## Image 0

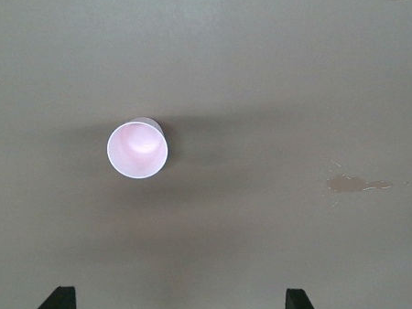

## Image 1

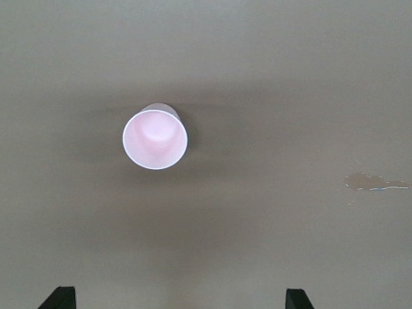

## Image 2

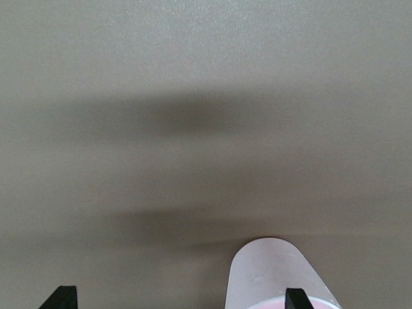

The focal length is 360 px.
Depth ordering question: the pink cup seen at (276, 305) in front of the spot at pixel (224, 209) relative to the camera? Yes.
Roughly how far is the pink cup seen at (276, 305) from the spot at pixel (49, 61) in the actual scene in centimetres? 19.9
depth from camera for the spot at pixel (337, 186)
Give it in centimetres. 25.2
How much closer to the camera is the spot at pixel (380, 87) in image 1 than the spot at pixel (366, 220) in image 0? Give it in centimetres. 9.9
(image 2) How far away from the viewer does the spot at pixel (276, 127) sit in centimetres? 24.0
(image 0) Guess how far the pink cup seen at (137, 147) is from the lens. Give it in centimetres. 53.3
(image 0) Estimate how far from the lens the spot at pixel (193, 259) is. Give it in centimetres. 60.4
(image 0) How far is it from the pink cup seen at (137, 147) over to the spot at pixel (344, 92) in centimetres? 32.3
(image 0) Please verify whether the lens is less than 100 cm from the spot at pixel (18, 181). Yes.
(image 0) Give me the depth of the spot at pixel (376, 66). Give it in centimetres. 52.8
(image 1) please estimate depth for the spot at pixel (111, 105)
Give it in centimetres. 49.1
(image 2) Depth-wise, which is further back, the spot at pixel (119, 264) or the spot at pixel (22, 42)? spot at pixel (119, 264)
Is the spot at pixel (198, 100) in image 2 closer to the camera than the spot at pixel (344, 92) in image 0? Yes.
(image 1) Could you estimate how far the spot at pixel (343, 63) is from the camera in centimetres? 49.2
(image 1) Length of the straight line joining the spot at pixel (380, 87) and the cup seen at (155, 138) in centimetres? 33.0
